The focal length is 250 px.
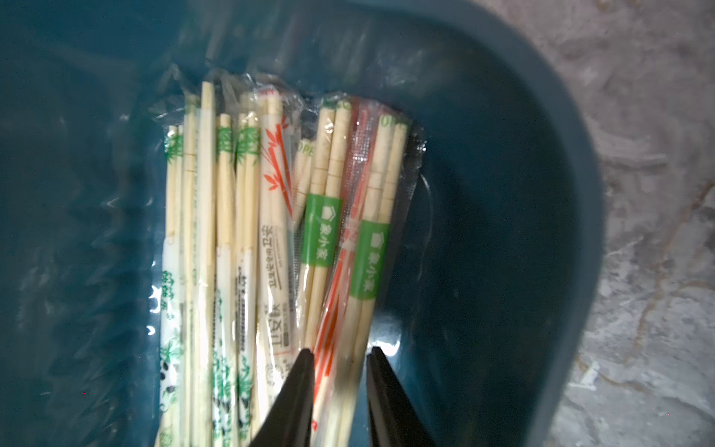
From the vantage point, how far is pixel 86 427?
0.389 feet

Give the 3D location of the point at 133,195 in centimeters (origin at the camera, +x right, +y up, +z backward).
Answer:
(-8.7, 1.0, -10.3)

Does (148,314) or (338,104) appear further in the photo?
(148,314)

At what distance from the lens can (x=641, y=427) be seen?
119 millimetres

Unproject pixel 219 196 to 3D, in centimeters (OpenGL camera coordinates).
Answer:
(-4.9, 0.9, -9.9)

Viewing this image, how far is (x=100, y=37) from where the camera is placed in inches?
2.70

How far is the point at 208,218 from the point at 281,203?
30mm

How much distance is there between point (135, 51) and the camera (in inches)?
3.00

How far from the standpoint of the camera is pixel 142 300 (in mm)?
128

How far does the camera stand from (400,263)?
113 millimetres

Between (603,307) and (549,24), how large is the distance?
117 millimetres

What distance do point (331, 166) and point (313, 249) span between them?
30mm

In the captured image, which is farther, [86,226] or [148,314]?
[148,314]

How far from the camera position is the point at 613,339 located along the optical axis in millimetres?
115

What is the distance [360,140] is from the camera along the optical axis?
0.294 ft

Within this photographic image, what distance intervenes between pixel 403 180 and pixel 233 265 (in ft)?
0.247

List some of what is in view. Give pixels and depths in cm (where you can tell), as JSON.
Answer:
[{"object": "red-striped sleeve", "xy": [350, 232], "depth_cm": 9.3}, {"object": "box floor", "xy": [425, 298]}]
